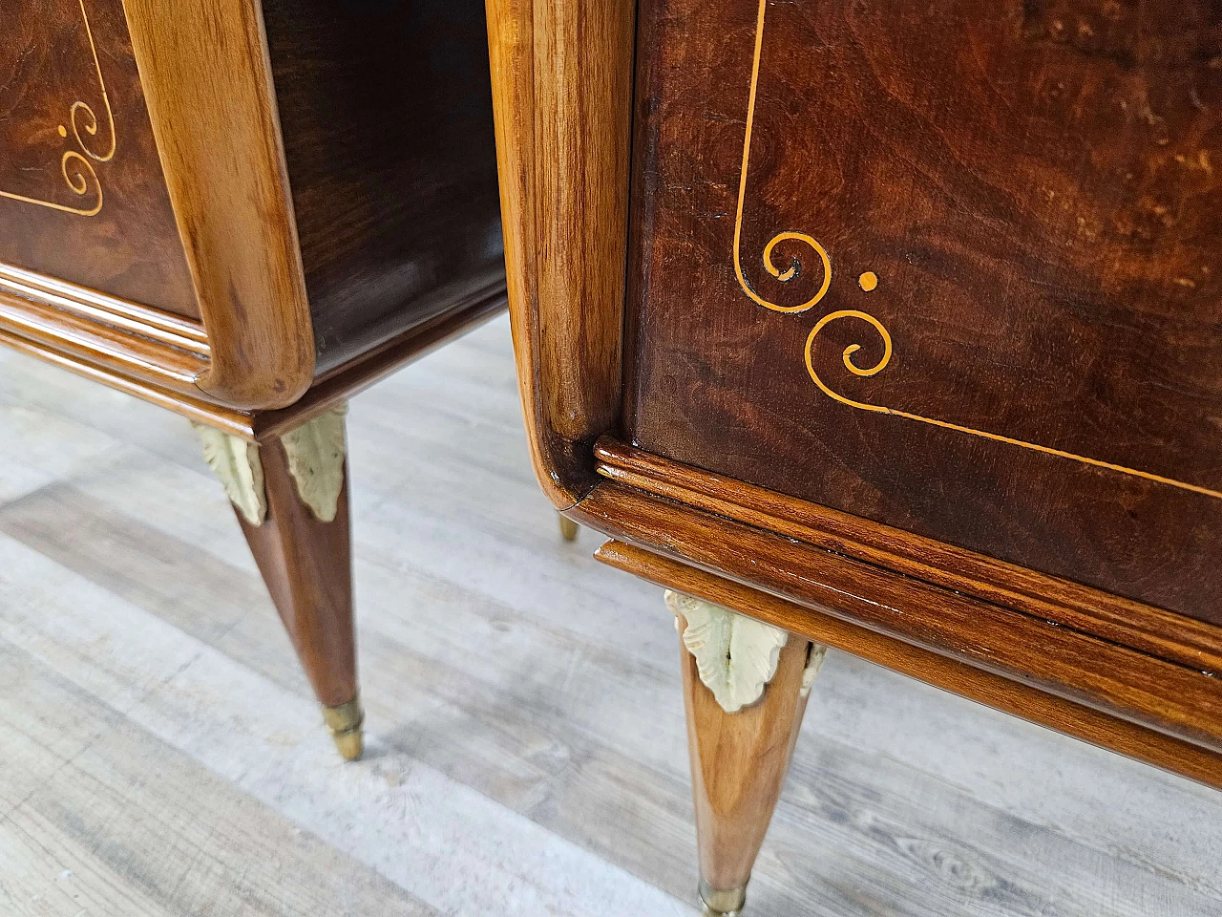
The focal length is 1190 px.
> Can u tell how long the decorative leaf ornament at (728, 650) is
~56 mm
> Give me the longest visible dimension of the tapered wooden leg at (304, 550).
~171 mm
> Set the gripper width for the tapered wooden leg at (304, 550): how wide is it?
~50 mm
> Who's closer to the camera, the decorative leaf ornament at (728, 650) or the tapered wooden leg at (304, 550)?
the decorative leaf ornament
